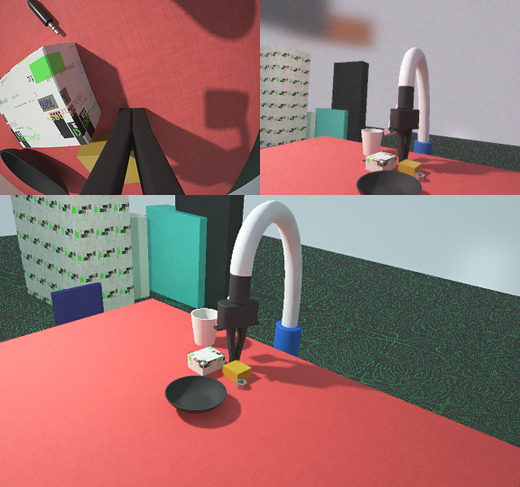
<question>Camera distance of the bowl located at [32, 174], in centimeters? Number only.</question>
<answer>17</answer>
<question>is the box located at [49, 99] further away than 4 centimetres from cam</question>
<answer>Yes.</answer>
<question>Estimate how far from the lens the plug located at [42, 15] is. (Unit: centimeters) Number only.</question>
<answer>6</answer>
<question>Distance between the plug located at [42, 15] and the bowl located at [32, 174] please
(Unit: centimeters) Number only.</question>
<answer>27</answer>
<question>the depth at the spot at [140, 128], in centimeters? Number only.</question>
<answer>8</answer>
<question>Given the spot at [166, 102] and the spot at [249, 163], return the one closer to the camera.</question>
<answer>spot at [166, 102]</answer>
<question>Depth to the spot at [199, 58], please. (Unit: centimeters) Number only.</question>
<answer>9</answer>
